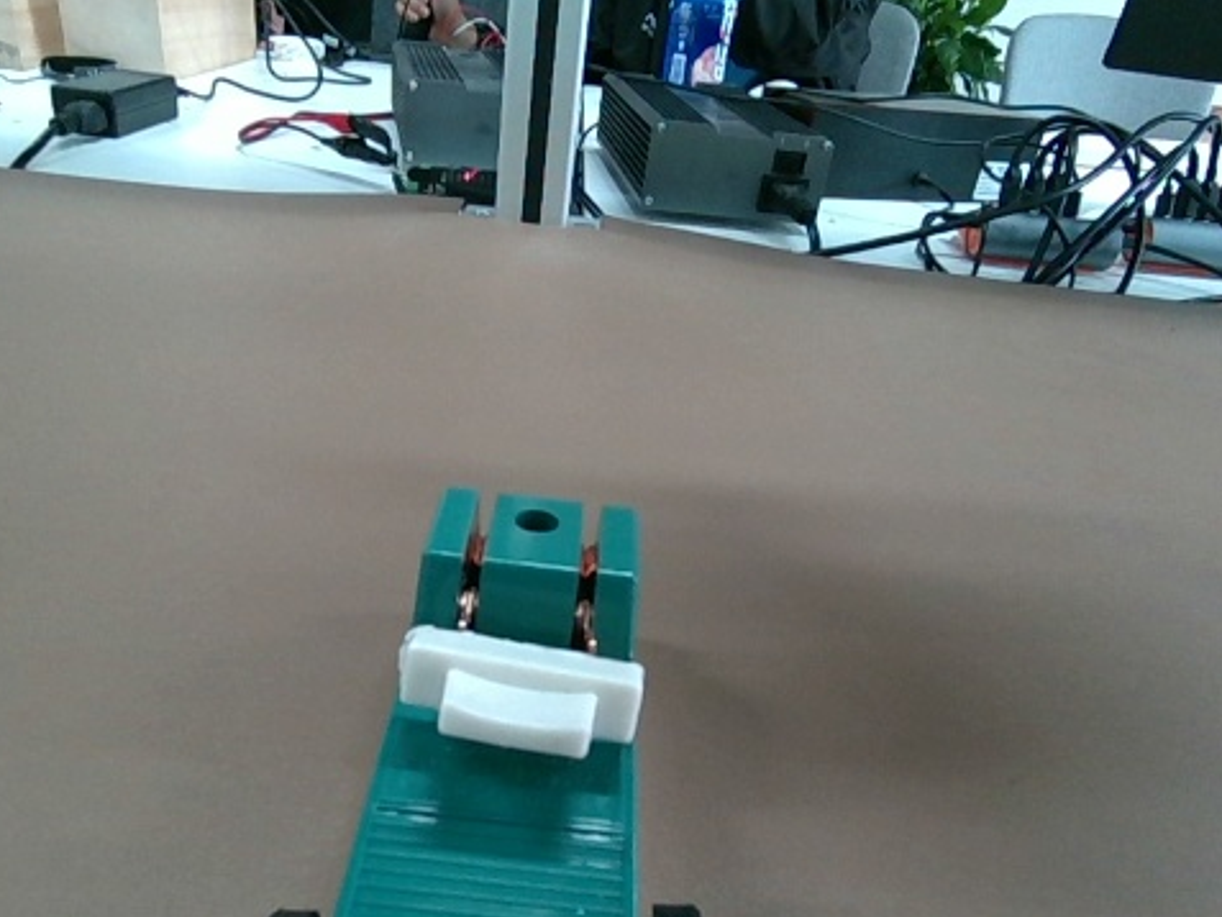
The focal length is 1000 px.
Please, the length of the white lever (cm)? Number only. 3.6
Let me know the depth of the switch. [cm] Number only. 14.7
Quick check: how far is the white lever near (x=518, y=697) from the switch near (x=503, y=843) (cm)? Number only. 2.2
